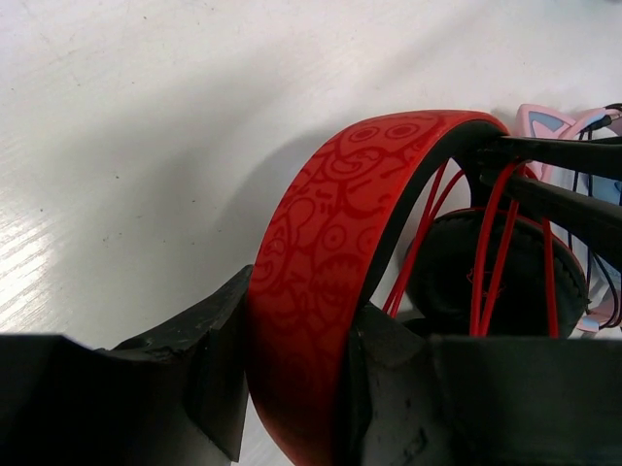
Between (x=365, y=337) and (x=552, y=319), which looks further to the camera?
(x=552, y=319)

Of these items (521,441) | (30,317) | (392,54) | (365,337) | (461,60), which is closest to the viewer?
(521,441)

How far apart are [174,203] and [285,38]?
0.324ft

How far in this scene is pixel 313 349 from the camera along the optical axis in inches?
3.71

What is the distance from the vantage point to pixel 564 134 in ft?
0.852

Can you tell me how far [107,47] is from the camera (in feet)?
0.490

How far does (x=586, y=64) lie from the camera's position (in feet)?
1.096

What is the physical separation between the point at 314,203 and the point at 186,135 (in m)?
0.088

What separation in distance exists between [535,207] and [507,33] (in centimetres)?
21.3

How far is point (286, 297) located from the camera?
0.332 ft

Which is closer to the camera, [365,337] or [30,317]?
[365,337]

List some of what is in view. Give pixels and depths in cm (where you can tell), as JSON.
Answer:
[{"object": "red patterned headband", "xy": [321, 251], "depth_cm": 9.9}, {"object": "thin red cable", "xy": [480, 256]}]

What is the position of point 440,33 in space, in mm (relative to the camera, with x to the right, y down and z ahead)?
(83, -130, 242)

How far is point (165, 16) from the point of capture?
0.160 m

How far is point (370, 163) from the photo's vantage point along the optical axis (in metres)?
0.105

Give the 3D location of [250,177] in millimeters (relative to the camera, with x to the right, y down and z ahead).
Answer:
(-29, -28, 182)

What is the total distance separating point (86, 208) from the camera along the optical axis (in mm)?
148

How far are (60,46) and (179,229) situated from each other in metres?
0.082
